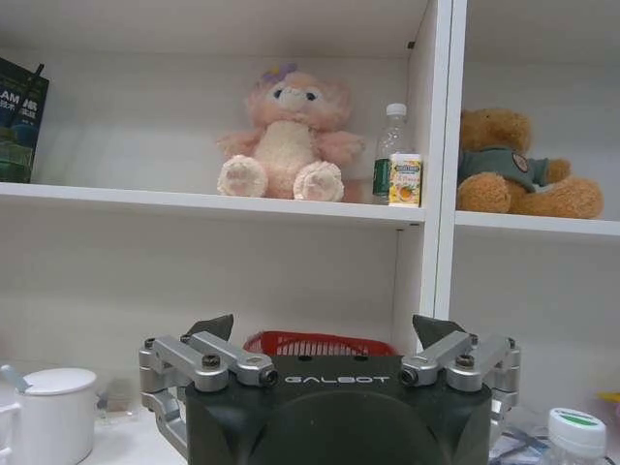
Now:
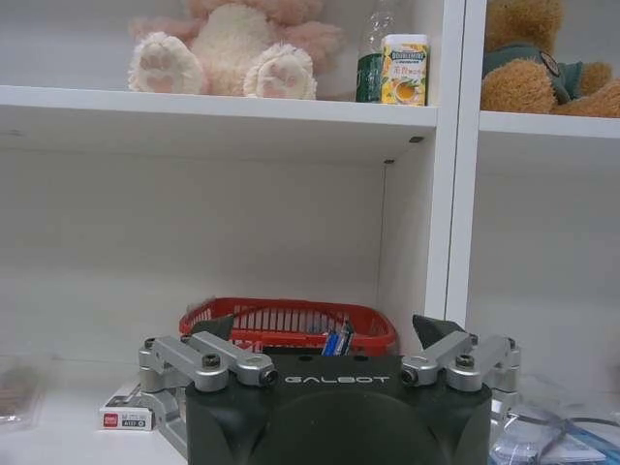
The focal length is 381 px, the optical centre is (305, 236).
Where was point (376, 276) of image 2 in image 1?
[390, 317]
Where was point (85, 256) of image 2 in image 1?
[166, 294]
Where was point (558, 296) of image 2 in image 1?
[542, 339]
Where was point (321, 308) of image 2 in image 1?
[346, 341]
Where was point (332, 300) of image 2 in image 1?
[355, 336]
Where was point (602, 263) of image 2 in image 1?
[579, 312]
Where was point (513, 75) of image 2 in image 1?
[480, 185]
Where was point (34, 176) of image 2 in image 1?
[131, 233]
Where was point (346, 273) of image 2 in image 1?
[366, 314]
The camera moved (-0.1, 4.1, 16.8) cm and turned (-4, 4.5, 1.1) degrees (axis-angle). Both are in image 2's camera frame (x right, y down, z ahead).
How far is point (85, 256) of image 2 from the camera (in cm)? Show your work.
Same point in image 1: (166, 294)
Lens distortion: small
With the camera's turn undone = (166, 294) rotated by (4, -4.5, -1.1) degrees = (133, 271)
Disparity in x = 133 - 85 = 48 px
Pixels from centre = 133 - 305 = -172 px
Depth = (focal length * move right - pixels from centre * move ahead) / disparity = (381 * (-0.1) - (-172) * 16.8) / 48 = (-38.1 - (-2889.6)) / 48 = 2851.5 / 48 = 59.4 cm
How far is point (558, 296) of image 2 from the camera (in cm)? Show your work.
Same point in image 1: (542, 339)
Lens distortion: small
With the camera's turn undone = (542, 339) rotated by (4, -4.5, -1.1) degrees = (501, 303)
Disparity in x = 501 - 558 = -57 px
Pixels from centre = 501 - 305 = 196 px
Depth = (focal length * move right - pixels from centre * move ahead) / disparity = (381 * (-0.1) - 196 * 16.8) / (-57) = (-38.1 - 3292.8) / (-57) = -3330.9 / (-57) = 58.4 cm
